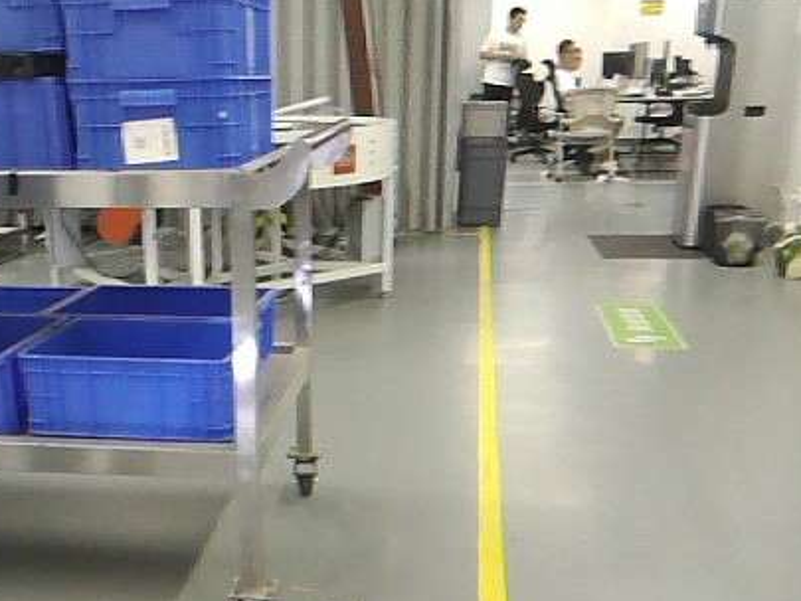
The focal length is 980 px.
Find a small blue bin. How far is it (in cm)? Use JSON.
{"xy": [113, 378], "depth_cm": 185.8}
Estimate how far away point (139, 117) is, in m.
1.78
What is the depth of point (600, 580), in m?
1.86
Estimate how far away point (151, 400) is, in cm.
186.2
